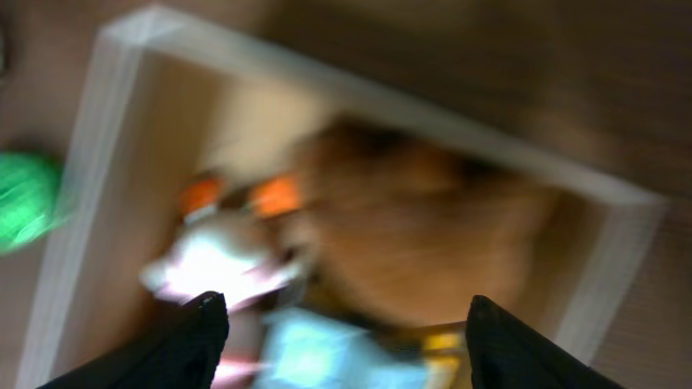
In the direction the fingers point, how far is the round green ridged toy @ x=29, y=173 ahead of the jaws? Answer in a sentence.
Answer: The along-axis distance from the fingertips to the round green ridged toy works out to 11.9 cm.
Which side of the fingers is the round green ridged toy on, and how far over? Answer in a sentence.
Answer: Laterally, the round green ridged toy lies away from the gripper tips by 18.6 cm to the left.
